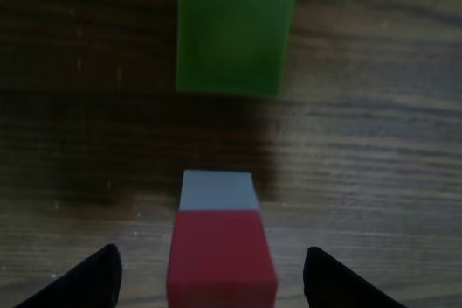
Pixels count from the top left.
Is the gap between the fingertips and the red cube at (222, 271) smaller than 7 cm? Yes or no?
yes
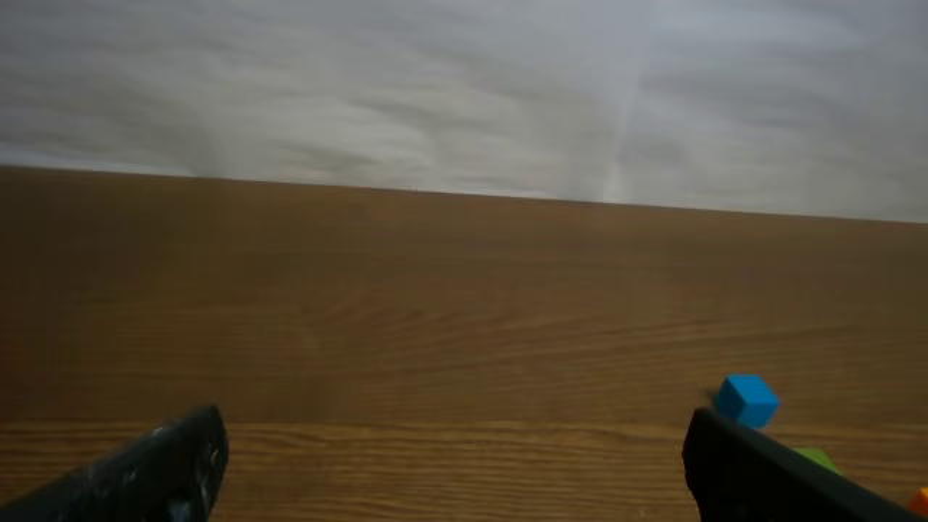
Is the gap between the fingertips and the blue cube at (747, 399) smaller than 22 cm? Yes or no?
no
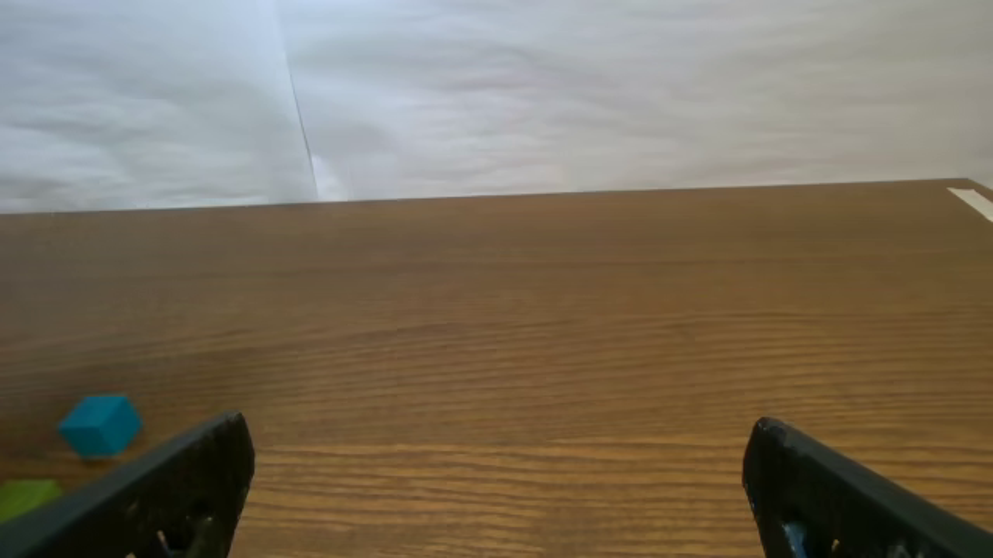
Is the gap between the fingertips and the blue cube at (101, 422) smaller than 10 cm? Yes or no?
no
